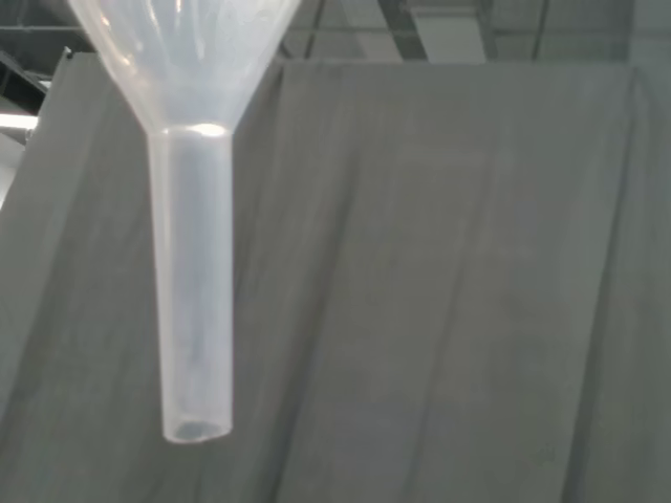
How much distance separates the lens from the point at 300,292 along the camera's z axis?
42.40 inches

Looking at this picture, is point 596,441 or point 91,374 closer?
point 596,441

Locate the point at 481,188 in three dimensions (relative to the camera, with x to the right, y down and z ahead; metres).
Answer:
(0.231, -0.104, 1.035)

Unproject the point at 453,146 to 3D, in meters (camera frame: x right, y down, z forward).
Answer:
(0.190, -0.176, 1.060)

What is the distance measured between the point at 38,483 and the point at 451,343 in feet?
2.520

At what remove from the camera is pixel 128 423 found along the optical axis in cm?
111.7

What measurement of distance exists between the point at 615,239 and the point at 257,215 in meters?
0.583

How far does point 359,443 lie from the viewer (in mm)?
1016

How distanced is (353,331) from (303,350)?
0.300 feet

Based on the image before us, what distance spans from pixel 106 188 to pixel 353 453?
67.0cm

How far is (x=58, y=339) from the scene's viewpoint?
3.882 ft

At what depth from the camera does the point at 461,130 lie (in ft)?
3.483

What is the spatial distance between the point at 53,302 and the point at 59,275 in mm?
52

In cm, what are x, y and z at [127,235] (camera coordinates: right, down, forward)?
(-38.9, -3.2, 118.6)

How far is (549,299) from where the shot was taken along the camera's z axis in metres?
0.976

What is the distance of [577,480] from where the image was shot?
0.915 m

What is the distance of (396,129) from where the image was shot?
1091mm

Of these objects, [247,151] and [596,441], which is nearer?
[596,441]

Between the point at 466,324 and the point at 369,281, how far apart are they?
170 millimetres

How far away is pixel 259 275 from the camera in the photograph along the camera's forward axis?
110.4 centimetres
